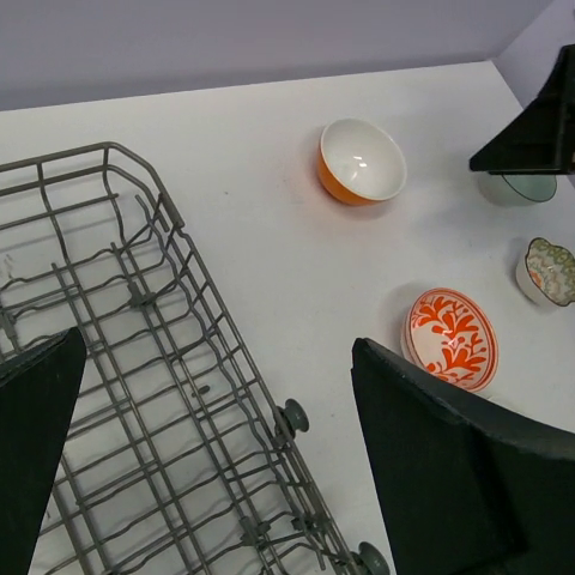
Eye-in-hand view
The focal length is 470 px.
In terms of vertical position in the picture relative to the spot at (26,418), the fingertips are further up.
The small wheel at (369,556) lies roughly 0.289 meters from the fingertips.
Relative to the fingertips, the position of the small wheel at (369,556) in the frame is lower.
